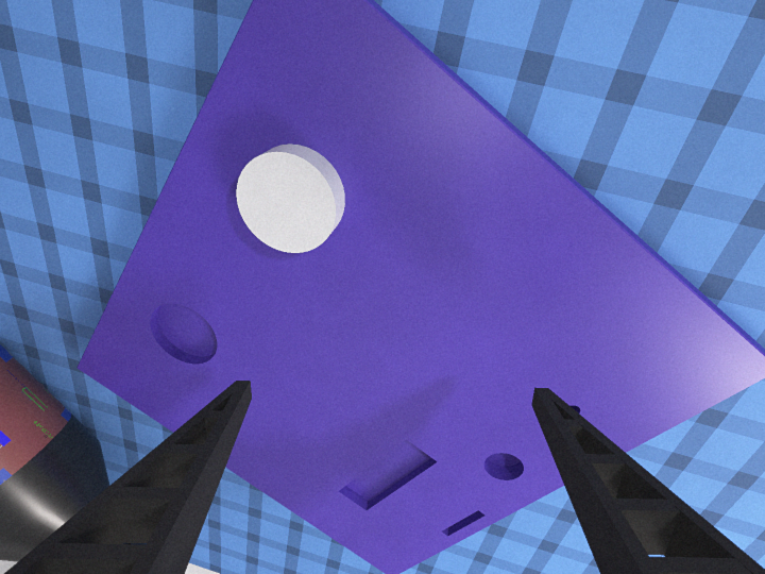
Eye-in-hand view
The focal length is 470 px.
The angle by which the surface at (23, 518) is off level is 50 degrees.
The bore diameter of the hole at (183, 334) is 31 mm.
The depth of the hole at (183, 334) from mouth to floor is 5 mm.
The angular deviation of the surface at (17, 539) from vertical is 47 degrees.
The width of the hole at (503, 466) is 16 mm.
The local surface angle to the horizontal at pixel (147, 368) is 0 degrees.
